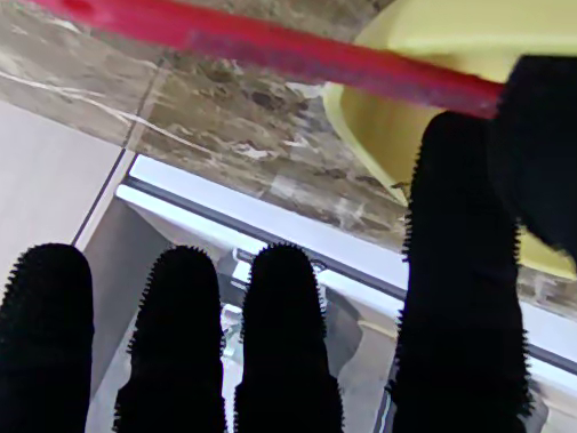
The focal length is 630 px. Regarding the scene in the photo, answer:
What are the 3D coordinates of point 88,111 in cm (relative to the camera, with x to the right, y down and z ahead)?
(-11.2, -5.9, 35.4)

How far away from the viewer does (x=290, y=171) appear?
307 millimetres

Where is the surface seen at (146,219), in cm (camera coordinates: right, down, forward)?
(-11.4, 0.3, 50.5)

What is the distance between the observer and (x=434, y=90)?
10.0cm

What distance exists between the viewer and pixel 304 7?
0.159 metres

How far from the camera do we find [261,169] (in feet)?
1.062

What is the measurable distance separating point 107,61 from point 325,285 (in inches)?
9.95

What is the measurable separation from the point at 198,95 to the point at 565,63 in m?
0.190

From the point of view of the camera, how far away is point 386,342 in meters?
0.450

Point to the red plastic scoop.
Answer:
(183, 27)

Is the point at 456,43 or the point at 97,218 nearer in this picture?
the point at 456,43

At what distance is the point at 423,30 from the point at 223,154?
241 millimetres

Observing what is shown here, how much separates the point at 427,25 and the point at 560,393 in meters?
0.410

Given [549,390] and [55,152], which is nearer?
[549,390]

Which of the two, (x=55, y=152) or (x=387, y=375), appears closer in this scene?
(x=387, y=375)

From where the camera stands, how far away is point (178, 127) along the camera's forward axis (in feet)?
1.035

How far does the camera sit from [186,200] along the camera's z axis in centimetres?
49.3

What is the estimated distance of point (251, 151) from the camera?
303 mm
